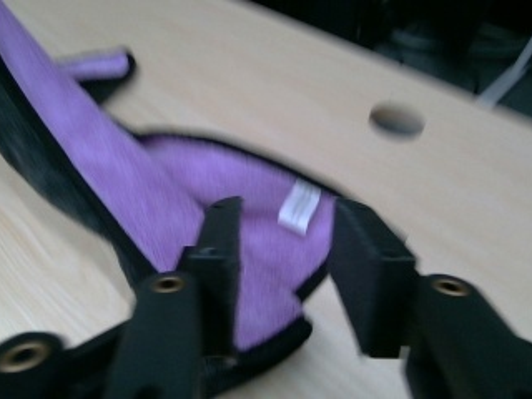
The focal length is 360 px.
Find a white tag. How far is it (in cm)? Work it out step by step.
Pixel: (298, 208)
Edge pixels: (285, 199), (313, 213)
Size in pixels = √((313 − 285)² + (213 − 199)²) = 31 px
Real size ≈ 2.2 cm
Depth = focal length × real size / size in pixels = 360 × 2.2 / 31 = 25.5 cm
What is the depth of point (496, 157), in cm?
28.5
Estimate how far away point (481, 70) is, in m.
1.636
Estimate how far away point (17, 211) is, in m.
0.251
